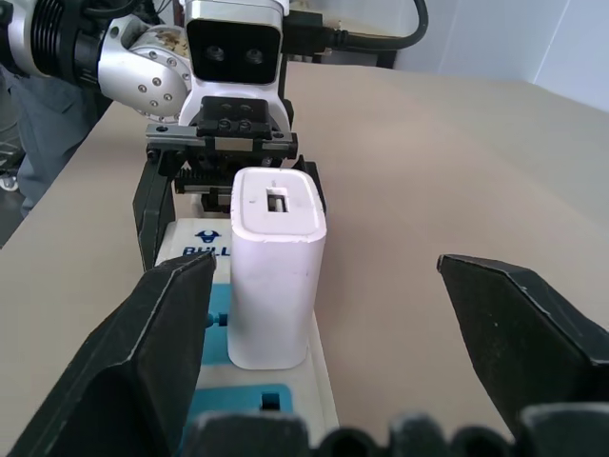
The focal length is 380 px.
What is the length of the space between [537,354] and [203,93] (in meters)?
0.18

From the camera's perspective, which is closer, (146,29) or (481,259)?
(481,259)

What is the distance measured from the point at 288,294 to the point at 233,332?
0.02 metres

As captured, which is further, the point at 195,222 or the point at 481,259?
the point at 195,222

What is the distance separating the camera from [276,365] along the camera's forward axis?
0.10m

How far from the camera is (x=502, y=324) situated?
0.07 metres

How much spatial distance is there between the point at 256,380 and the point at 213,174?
11.9 centimetres

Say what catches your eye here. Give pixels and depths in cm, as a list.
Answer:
- white charger (274, 275): 9.2 cm

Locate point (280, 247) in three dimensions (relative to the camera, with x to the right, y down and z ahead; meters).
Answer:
(-0.005, 0.004, 0.088)

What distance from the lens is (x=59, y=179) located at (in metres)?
0.25

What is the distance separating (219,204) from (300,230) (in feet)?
0.40

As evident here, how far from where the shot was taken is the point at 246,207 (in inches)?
3.79

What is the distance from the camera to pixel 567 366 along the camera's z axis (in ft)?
0.20

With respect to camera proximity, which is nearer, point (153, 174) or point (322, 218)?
point (322, 218)

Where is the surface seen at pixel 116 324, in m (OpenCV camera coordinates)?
(-0.030, 0.016, 0.061)

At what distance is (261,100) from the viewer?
19.2cm

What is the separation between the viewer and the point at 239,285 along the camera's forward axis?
9.3 cm

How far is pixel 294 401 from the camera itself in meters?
0.10
